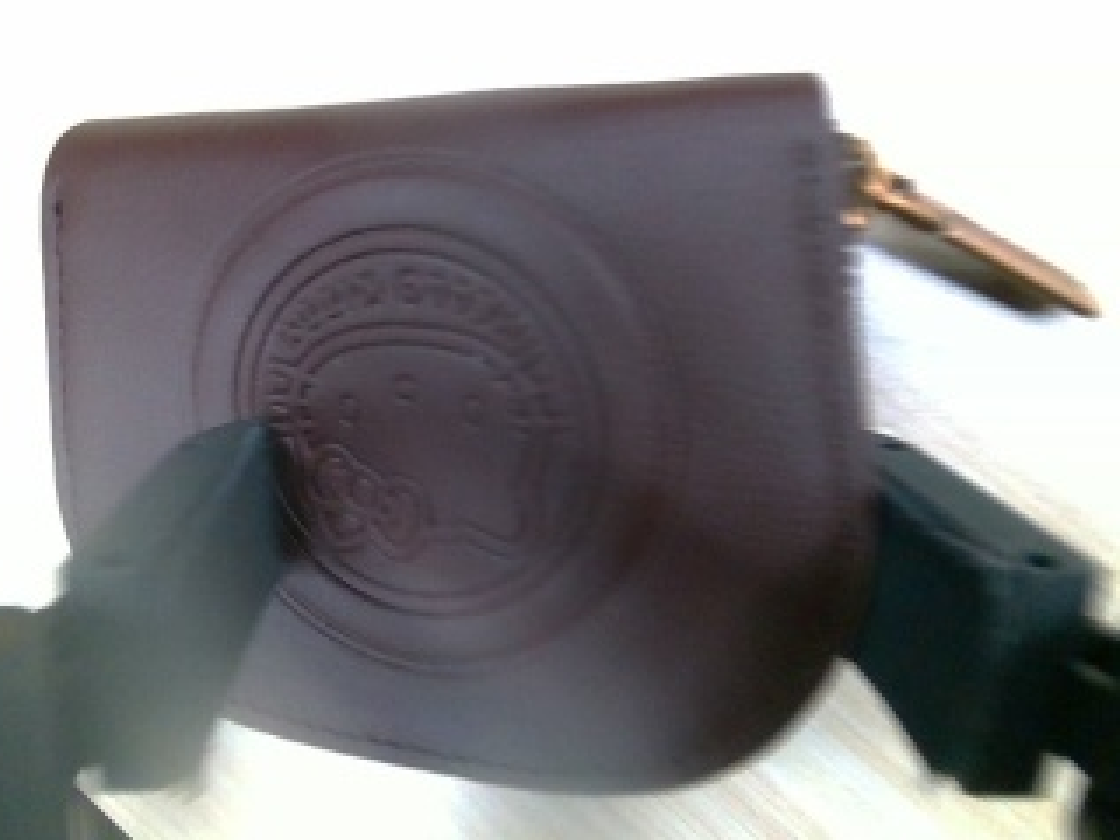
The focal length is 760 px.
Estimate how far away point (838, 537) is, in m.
0.082
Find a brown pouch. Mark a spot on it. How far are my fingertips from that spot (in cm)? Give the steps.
Where the fingertips would meet: at (524, 463), depth ≈ 11.2 cm
Brown pouch: at (505, 285), depth ≈ 8.6 cm
Ahead = object depth - fingertip depth = 8.6 - 11.2 = -2.6 cm
Right of the fingertips ≈ -0.4 cm
Down from the fingertips ≈ -2.2 cm
Distance = √(ahead² + right² + down²) = √((-2.6)² + (-0.4)² + (-2.2)²) = 3.4 cm
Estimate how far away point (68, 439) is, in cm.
10.7
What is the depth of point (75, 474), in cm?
10.7
